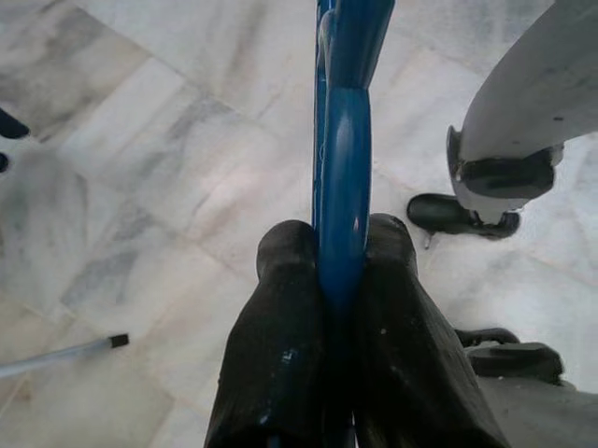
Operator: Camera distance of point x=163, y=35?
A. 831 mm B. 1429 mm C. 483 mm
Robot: A
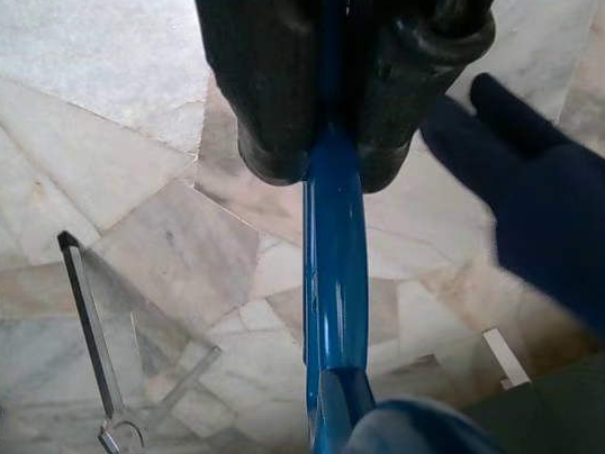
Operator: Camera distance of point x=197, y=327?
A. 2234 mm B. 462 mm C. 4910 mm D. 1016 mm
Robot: D
